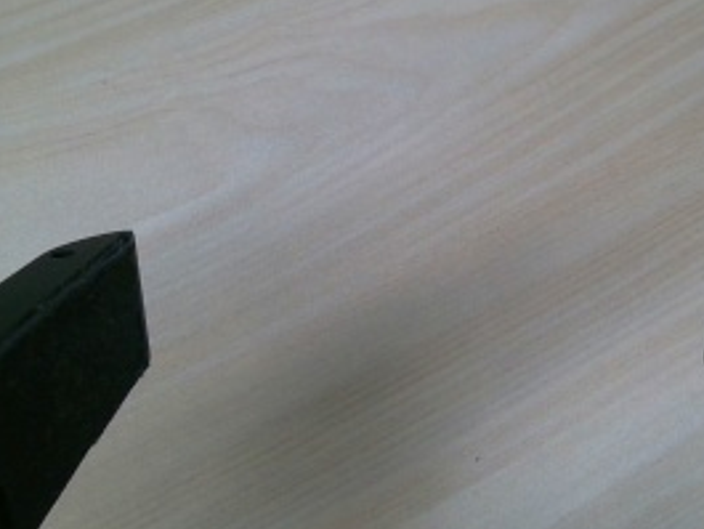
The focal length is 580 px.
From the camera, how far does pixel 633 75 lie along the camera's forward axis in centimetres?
17.9

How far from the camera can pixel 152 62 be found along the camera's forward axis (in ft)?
0.576

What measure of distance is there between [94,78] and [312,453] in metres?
0.125

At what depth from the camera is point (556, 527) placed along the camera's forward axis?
5.88 inches

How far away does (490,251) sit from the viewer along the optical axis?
166mm

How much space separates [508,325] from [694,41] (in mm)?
117

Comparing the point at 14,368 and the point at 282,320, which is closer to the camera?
the point at 14,368

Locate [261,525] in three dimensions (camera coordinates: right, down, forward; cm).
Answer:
(-2.3, 6.6, 14.8)

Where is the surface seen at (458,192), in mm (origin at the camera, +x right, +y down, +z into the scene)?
(32, -21, 169)

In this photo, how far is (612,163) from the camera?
0.172 meters

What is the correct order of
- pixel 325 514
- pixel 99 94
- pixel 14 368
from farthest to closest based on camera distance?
pixel 99 94 → pixel 325 514 → pixel 14 368

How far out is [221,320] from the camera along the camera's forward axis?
0.524 feet

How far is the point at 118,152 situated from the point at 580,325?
0.142 metres

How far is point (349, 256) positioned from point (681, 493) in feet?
0.366

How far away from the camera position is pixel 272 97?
0.572 feet

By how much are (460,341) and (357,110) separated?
7.5 centimetres

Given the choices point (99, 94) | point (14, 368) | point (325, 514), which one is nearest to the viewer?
point (14, 368)

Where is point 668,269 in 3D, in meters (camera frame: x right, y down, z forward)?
(0.094, 0.002, 0.165)

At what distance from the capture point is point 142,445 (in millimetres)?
152

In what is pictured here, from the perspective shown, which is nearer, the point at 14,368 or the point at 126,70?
the point at 14,368

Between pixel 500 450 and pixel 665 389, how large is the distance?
0.167 feet

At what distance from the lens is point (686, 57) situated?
181mm

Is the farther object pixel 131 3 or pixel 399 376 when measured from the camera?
pixel 131 3
